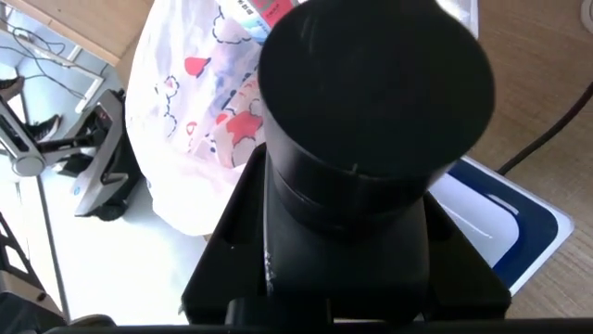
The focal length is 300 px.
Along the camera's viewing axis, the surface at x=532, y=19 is 24.5 centimeters out.
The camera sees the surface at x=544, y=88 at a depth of 22.9 centimeters.
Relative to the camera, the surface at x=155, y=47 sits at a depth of 28.7 centimeters.
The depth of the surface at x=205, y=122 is 32.6 centimeters.
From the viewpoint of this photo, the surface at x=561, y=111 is 22.1 centimeters away.
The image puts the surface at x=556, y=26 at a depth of 23.6 centimeters.
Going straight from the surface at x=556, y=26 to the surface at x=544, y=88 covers 5.3 centimeters.
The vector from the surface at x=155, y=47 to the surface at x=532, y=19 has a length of 32.6 centimeters.
